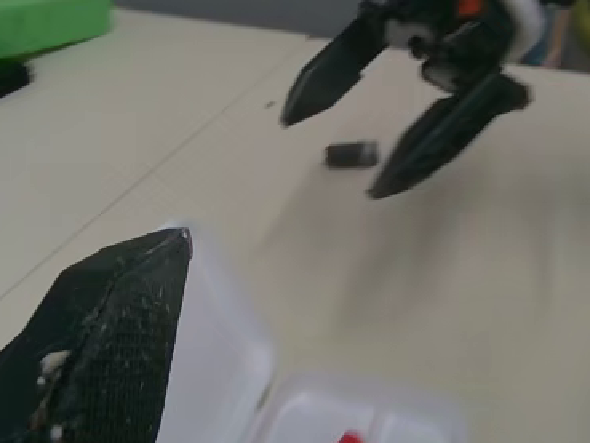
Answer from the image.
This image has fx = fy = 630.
[INFO] farther item, the spot at 422,317 vs the spot at 341,437: The spot at 422,317
[INFO] depth at the spot at 480,309: 33.6cm
[INFO] measured depth of the spot at 394,309: 34.0cm
